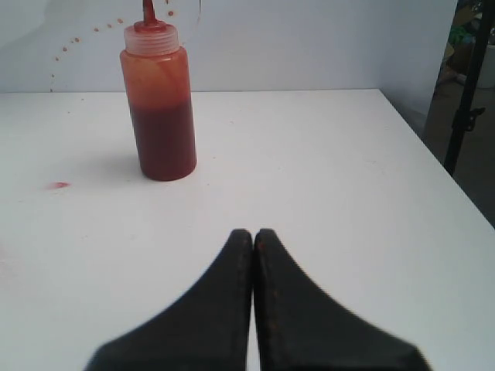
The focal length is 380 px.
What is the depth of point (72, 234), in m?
0.387
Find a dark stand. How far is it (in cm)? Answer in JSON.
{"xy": [468, 93], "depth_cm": 70.7}
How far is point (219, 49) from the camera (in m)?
0.659
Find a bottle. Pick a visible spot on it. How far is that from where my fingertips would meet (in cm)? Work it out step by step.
Where the fingertips would meet: pixel (251, 276), depth ~ 12.0 cm
Bottle: pixel (158, 101), depth ~ 43.3 cm
Forward = object depth - fingertip depth = 43.3 - 12.0 = 31.3 cm
Right of the fingertips ~ -10.1 cm
Down from the fingertips ~ -11.1 cm
Distance = sqrt(forward**2 + right**2 + down**2) = sqrt(31.3**2 + (-10.1)**2 + (-11.1)**2) = 34.7 cm
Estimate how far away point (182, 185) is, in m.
0.456
